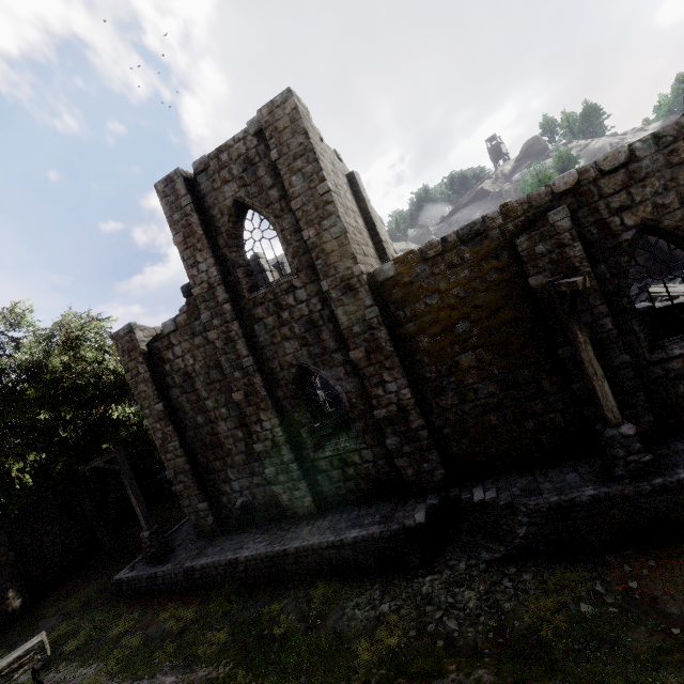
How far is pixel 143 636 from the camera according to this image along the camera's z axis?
10.5 meters

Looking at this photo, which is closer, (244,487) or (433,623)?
(433,623)

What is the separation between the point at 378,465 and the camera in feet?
36.8

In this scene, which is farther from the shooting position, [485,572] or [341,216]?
[341,216]

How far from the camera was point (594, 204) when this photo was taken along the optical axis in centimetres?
842

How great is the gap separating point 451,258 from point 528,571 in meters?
7.91

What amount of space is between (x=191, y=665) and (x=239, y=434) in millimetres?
6315

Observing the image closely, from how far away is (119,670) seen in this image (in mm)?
9500

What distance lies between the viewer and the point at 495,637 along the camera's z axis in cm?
669

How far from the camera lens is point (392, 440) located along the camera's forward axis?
34.6ft

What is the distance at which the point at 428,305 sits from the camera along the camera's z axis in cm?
1005

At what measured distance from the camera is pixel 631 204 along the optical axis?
8.20 metres

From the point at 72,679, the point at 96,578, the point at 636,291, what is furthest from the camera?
the point at 636,291

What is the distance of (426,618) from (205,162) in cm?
1455

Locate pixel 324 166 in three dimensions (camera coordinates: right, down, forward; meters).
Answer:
(-0.54, -5.41, 10.52)

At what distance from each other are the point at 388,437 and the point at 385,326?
3458 millimetres

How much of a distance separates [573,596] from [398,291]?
26.4ft

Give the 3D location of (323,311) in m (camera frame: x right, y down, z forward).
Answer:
(-0.61, -0.99, 11.09)

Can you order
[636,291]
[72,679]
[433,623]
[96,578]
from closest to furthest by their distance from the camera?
[433,623]
[72,679]
[96,578]
[636,291]

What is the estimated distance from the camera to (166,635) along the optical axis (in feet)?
33.9

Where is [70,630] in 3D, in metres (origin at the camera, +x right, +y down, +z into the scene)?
(-9.92, 10.51, 12.48)

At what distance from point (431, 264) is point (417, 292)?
874 mm

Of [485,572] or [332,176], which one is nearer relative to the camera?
[485,572]
